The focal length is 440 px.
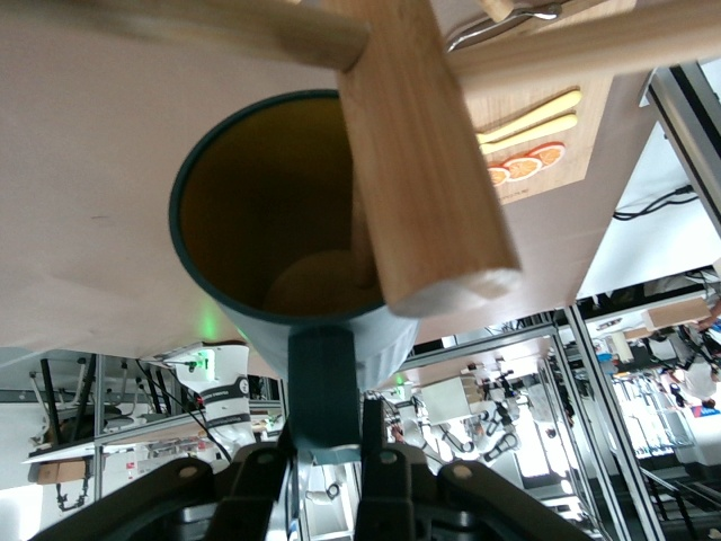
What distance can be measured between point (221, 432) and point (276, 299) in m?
1.040

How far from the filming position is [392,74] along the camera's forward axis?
80mm

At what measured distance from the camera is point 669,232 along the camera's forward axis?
103.6 cm

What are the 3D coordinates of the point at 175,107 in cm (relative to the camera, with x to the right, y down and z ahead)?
(-17.2, -15.3, 39.6)

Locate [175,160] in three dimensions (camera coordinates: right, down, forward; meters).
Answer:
(-0.200, -0.122, 0.460)

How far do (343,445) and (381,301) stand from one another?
0.125 feet

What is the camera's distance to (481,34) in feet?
1.247

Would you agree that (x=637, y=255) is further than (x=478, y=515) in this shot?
Yes

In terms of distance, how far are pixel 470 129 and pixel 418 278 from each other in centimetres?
2.9

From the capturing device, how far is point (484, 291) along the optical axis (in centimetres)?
7.4

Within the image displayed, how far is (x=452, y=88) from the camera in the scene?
0.079m

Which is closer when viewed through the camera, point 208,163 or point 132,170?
point 208,163

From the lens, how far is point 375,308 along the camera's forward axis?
4.28 inches

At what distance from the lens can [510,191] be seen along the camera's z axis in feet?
2.114

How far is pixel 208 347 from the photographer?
1127 mm

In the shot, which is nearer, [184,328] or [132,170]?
[132,170]

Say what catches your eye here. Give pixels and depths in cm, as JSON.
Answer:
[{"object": "peg", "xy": [418, 158], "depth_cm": 7.3}]

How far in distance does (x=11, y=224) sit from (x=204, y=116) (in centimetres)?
29.3
